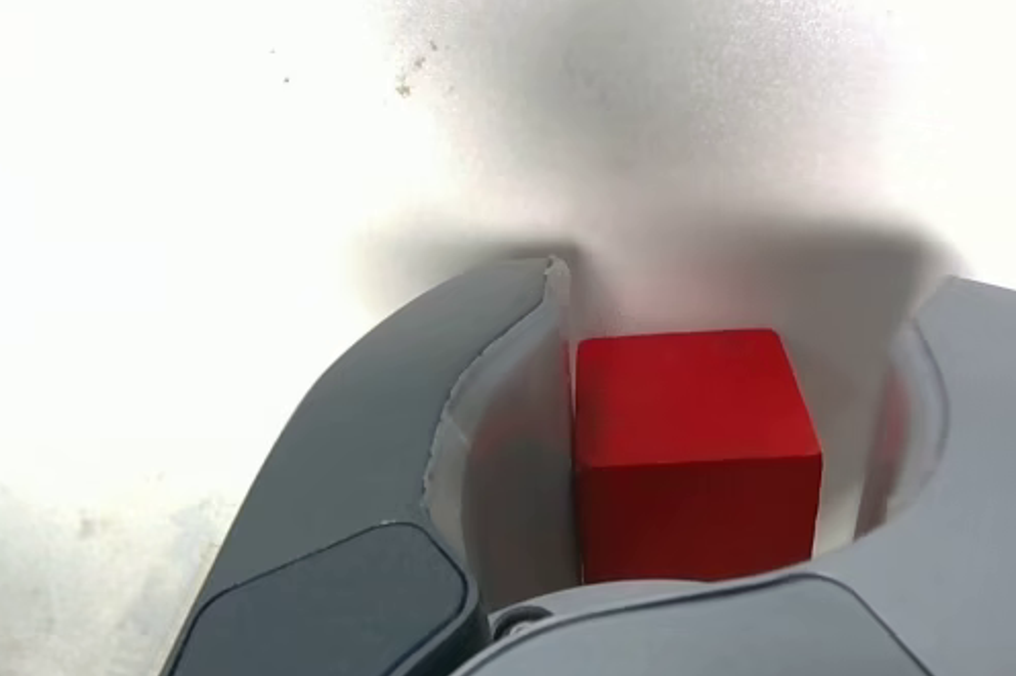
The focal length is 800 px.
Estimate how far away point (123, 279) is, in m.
0.157
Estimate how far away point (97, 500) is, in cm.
18.9
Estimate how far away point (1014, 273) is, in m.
0.148
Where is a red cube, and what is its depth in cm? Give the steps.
Position in the image: (697, 457)
Edges: (576, 460), (820, 451)
Size in the image = √((820 - 576)² + (460 - 451)²) = 244 px
True size ≈ 3.8 cm
Depth = focal length · true size / size in the image = 800 · 3.8 / 244 = 12.5 cm
